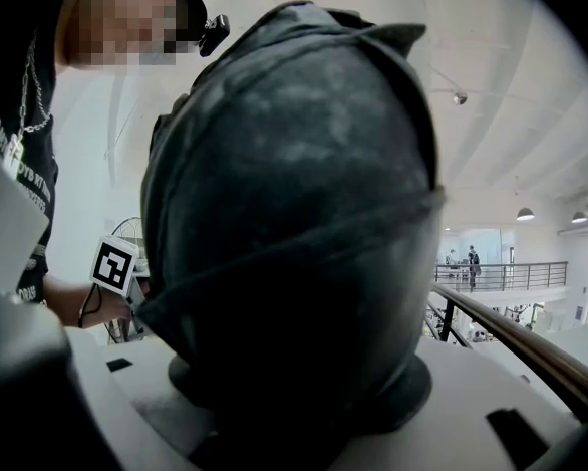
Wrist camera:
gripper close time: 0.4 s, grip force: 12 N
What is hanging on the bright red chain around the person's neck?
The chain is silver, not red.
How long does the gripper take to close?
The gripper takes 0.4 s to close.
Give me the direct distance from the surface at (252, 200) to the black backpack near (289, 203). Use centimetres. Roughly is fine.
3 centimetres.
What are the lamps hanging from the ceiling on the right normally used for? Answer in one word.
Lighting
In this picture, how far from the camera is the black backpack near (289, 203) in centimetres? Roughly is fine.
10 centimetres.
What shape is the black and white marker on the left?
The marker is square.
